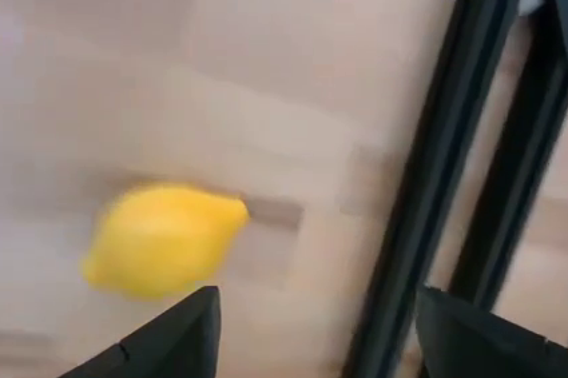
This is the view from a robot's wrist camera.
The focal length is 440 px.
From the fingertips, the distance to the lemon comes to 74 millimeters.
